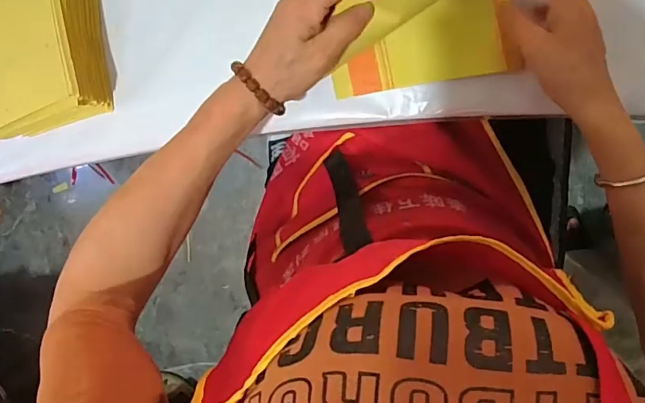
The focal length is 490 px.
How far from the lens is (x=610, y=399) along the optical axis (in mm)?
164

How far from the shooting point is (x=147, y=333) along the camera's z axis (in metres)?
1.597

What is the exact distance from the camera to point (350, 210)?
0.460m

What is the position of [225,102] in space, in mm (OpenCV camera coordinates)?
(-68, -71, 337)

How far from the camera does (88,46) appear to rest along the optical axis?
39.9 centimetres

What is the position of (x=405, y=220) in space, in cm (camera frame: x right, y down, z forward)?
(7.0, 1.5, 41.4)

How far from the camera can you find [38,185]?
1588 millimetres

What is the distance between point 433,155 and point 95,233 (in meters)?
0.328

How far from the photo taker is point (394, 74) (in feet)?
1.268

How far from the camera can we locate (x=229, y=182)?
1.376m

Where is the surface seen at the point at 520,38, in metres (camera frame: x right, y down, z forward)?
(0.139, -0.122, 0.318)

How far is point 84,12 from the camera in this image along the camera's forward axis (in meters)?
0.392

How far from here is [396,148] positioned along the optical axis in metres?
0.510
